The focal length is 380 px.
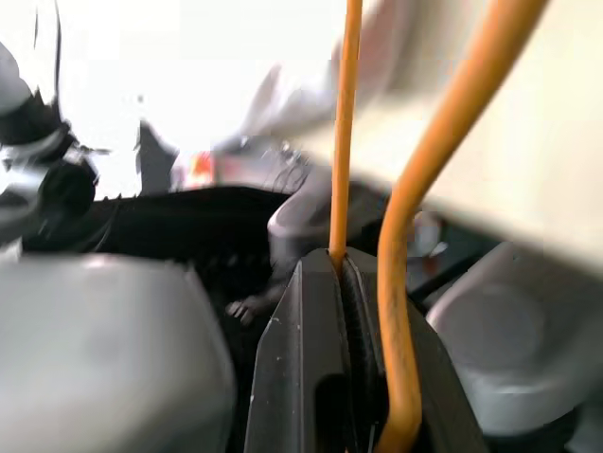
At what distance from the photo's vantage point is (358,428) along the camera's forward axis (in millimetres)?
61

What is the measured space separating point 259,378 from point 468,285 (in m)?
0.226

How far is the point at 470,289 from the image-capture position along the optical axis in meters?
0.248

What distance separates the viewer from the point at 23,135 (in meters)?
0.339

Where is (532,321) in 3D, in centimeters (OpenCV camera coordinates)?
(13.8, 5.7, 22.3)

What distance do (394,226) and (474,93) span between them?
0.065 ft

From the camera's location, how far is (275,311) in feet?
0.235

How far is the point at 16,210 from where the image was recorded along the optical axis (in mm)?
354

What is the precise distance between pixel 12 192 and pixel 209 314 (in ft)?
0.815

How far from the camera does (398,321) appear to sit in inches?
2.24

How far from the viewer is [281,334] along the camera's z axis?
0.066 meters

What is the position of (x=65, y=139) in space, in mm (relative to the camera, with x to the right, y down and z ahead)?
(-232, -85, 362)

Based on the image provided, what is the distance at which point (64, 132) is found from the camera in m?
0.358

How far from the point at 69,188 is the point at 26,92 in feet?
0.315

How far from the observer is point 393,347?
0.056m

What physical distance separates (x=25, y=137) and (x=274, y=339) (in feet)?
1.275

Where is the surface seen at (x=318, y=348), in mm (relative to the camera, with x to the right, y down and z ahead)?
(3, 19, 59)

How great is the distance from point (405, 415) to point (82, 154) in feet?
1.372
